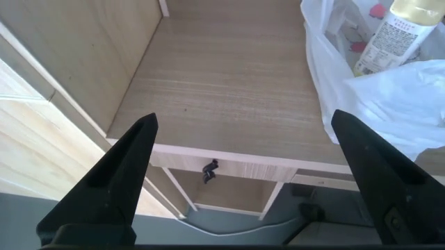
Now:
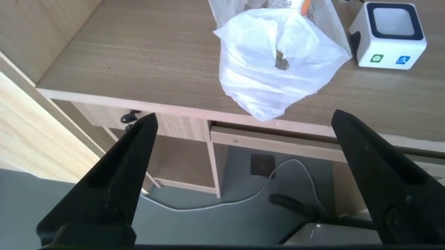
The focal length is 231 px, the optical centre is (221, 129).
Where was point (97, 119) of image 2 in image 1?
[161, 162]
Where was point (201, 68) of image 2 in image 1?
[292, 108]
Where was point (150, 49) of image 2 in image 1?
[226, 85]
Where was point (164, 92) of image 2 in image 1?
[258, 141]
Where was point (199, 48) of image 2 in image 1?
[281, 83]
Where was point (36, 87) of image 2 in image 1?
[107, 137]
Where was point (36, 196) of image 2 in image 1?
hidden
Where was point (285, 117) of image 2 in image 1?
hidden
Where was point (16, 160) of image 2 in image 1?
[52, 193]
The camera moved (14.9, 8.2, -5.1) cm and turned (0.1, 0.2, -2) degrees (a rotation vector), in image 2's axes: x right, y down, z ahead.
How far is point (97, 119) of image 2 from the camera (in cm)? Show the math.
In image 1: (161, 162)
Lens distortion: small
With the camera's turn undone = (161, 162) rotated by (-0.1, -0.2, 2) degrees = (159, 160)
Shift in x = 159 - 97 = 62 px
Pixels from centre = 159 - 221 = -62 px
Depth = (focal length × move right - pixels from centre × move ahead) / shift = (231 × 14.9 - (-62) × (-5.1)) / 62 = (3441.9 - 316.2) / 62 = 3125.7 / 62 = 50.4 cm
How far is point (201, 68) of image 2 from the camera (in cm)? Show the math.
In image 1: (292, 108)
Lens distortion: small
With the camera's turn undone = (292, 108) rotated by (-0.1, -0.2, 2) degrees = (292, 111)
Shift in x = 292 - 201 = 91 px
Pixels from centre = 292 - 221 = 71 px
Depth = (focal length × move right - pixels from centre × move ahead) / shift = (231 × 14.9 - 71 × (-5.1)) / 91 = (3441.9 - (-362.1)) / 91 = 3804 / 91 = 41.8 cm
